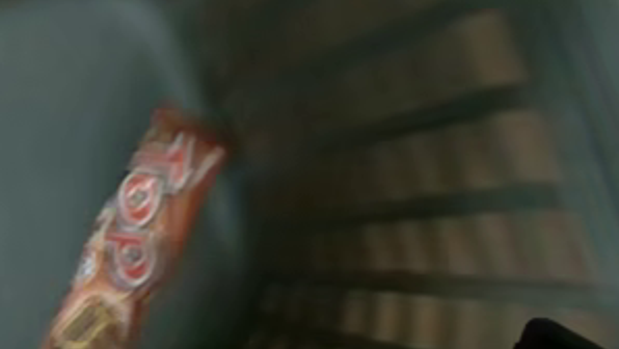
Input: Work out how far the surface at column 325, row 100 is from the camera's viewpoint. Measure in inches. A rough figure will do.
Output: 13 inches
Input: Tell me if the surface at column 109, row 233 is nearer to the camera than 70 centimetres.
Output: yes
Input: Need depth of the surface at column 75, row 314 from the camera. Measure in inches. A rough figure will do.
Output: 14 inches
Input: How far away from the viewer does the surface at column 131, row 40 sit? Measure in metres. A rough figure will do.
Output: 0.39 metres
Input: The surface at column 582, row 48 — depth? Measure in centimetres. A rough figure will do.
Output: 23 centimetres
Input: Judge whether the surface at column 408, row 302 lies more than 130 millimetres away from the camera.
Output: yes
